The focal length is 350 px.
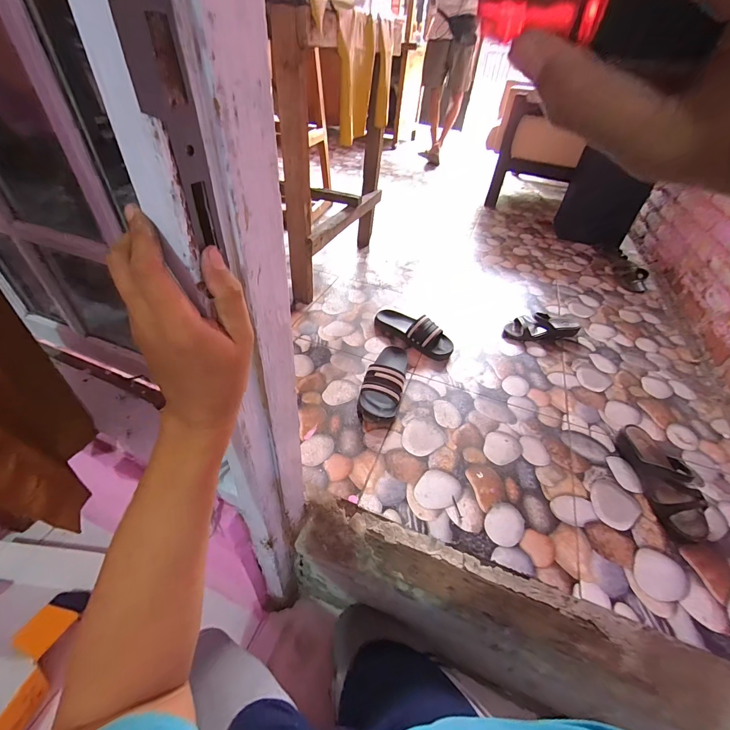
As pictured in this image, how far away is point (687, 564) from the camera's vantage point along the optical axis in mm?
622

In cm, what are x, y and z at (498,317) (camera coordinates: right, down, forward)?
(45.5, -16.3, 117.8)

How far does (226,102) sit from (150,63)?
4.2 cm

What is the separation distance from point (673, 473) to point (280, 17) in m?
1.215

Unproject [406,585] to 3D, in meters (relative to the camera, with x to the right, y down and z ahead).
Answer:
(0.073, 0.386, 0.604)

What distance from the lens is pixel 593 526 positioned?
0.661m

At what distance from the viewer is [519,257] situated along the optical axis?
1552mm

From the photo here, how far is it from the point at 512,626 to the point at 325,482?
39.5cm

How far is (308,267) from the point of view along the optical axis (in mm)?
1057

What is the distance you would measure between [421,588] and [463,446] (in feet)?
0.974

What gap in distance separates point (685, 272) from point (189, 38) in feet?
5.544

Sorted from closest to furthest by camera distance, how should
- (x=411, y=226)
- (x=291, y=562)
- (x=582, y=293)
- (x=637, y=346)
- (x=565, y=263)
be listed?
(x=291, y=562)
(x=637, y=346)
(x=582, y=293)
(x=565, y=263)
(x=411, y=226)

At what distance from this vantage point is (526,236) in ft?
5.693

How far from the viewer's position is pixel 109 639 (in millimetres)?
244

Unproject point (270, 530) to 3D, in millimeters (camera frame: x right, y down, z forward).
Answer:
(-150, 262, 548)

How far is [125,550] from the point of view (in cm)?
25.9

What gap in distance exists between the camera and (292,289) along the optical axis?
1.113 m

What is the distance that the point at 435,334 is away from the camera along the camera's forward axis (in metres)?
1.002

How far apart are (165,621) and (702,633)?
780 mm

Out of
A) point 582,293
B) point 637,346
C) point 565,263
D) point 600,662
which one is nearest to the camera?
point 600,662

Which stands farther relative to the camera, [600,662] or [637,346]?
[637,346]

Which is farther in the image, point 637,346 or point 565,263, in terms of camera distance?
point 565,263

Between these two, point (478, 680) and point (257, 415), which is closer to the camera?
point (257, 415)
